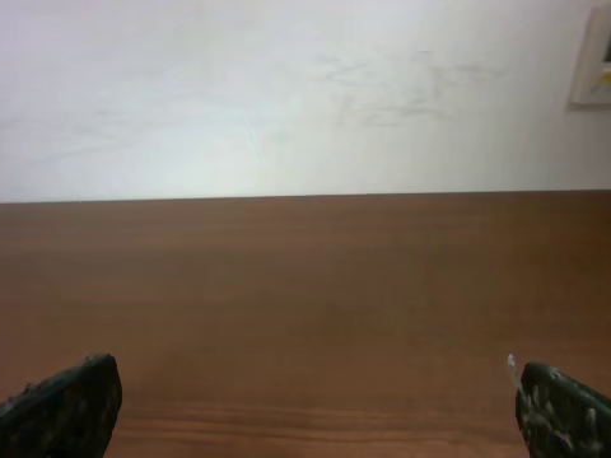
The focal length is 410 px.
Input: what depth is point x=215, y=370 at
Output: 38.2 cm
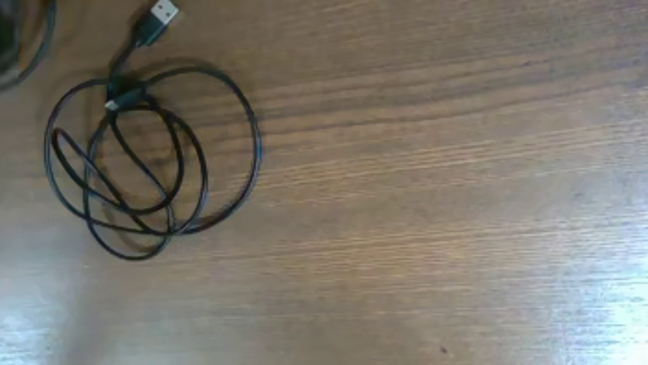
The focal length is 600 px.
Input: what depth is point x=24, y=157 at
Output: 38.9 cm
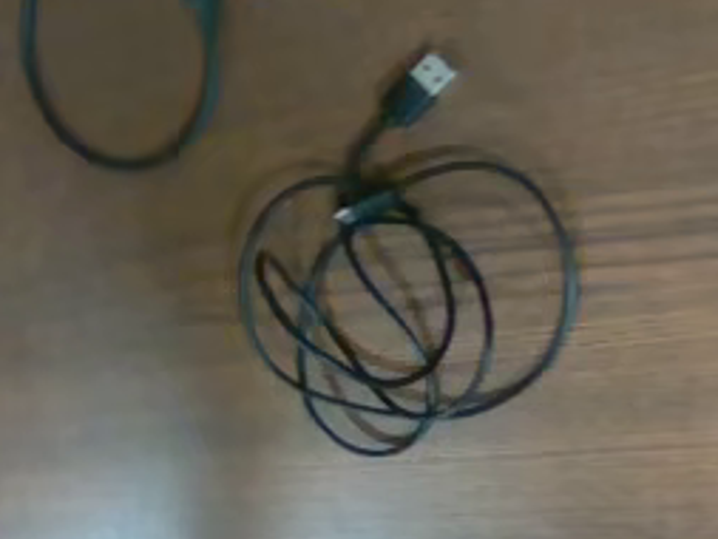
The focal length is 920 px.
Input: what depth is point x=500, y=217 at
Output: 36.1 cm
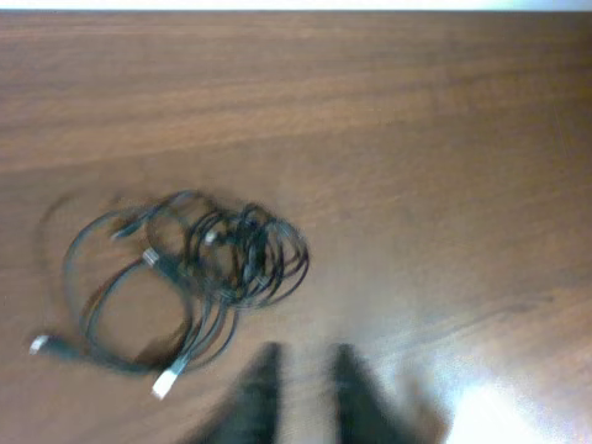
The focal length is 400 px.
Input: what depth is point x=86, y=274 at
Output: 35.6 cm
